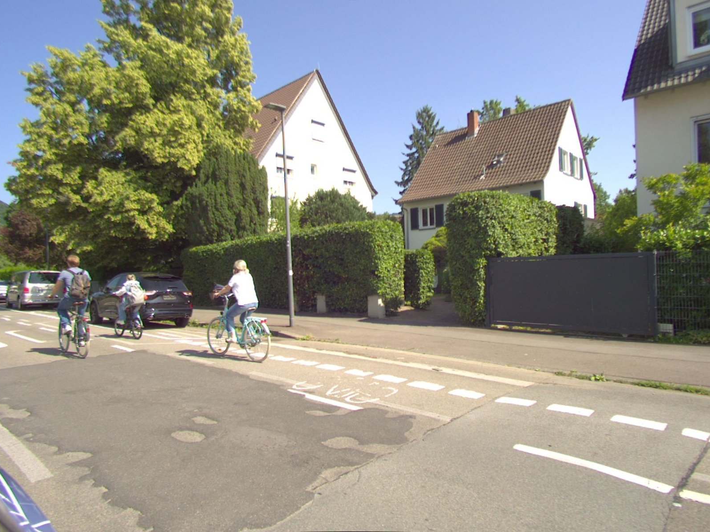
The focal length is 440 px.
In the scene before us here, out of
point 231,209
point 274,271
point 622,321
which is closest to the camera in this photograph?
point 622,321

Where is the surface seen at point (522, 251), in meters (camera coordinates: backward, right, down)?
(-11.34, 4.28, -0.36)

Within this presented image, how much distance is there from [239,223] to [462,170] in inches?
567

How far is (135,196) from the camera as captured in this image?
19004 millimetres

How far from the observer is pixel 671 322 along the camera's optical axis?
27.1ft

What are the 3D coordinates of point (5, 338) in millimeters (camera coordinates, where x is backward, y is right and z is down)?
(-10883, -8561, 1731)

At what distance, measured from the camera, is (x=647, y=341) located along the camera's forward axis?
7.83m

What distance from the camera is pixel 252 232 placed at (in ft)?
66.6

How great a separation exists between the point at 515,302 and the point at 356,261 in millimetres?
4730

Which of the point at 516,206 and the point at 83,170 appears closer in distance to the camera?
the point at 516,206

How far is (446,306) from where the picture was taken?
50.6ft

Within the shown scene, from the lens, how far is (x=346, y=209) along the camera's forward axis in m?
25.2

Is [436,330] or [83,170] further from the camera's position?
[83,170]

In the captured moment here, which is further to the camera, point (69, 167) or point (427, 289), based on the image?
point (69, 167)

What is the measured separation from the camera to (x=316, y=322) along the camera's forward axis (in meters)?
12.4

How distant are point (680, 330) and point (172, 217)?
759 inches

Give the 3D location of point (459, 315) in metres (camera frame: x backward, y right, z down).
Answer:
(-12.55, 2.95, 1.36)

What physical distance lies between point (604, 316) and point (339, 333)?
5672 millimetres

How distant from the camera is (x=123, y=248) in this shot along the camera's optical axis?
27.3 metres

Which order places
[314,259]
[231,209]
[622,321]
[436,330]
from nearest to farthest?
[622,321] → [436,330] → [314,259] → [231,209]

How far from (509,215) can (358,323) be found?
4653 mm

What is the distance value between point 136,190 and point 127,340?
11993 mm

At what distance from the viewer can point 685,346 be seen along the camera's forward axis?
7201 millimetres
